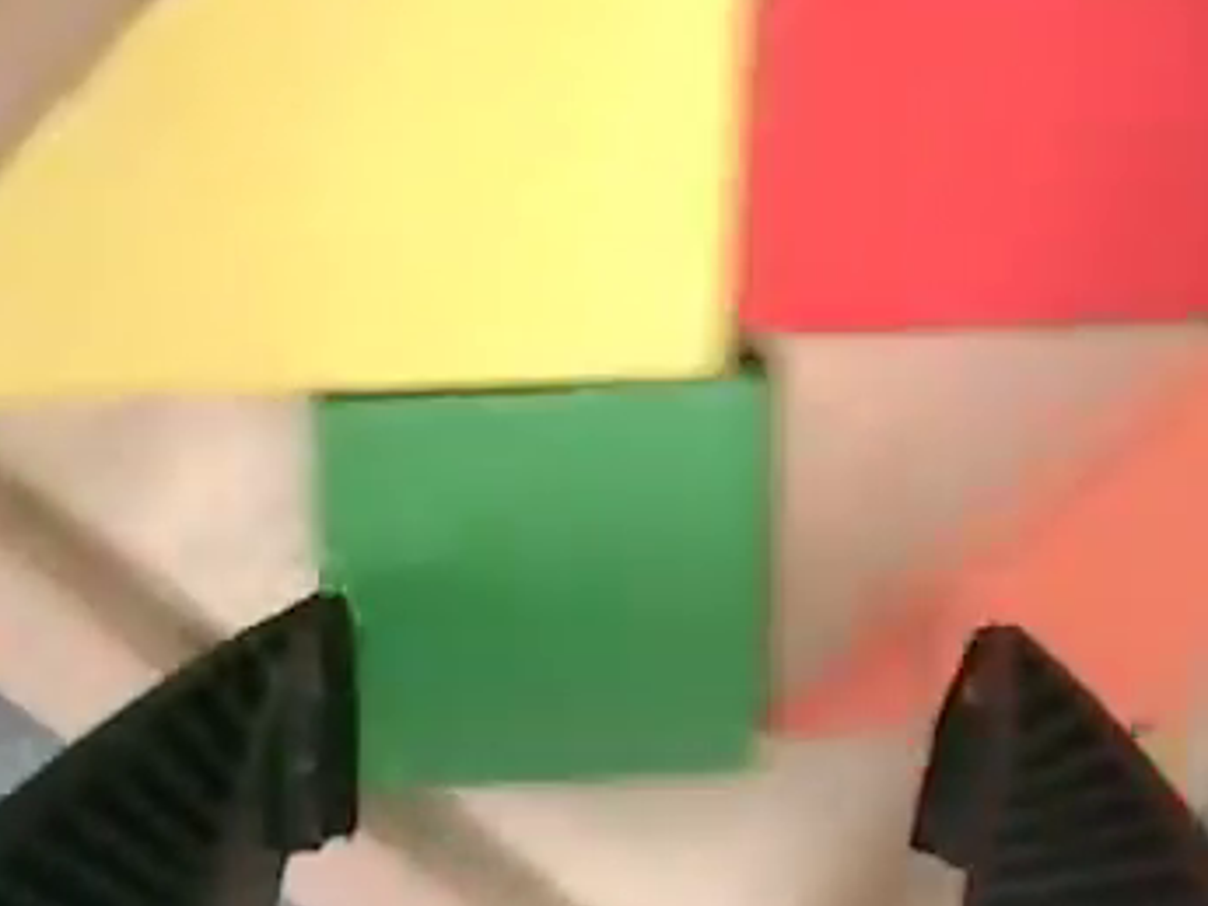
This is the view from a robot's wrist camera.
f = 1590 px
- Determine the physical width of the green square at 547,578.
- roughly 35 millimeters
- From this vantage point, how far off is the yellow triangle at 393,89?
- Estimated at 117 millimeters.
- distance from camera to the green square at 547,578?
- 132 millimeters from the camera.
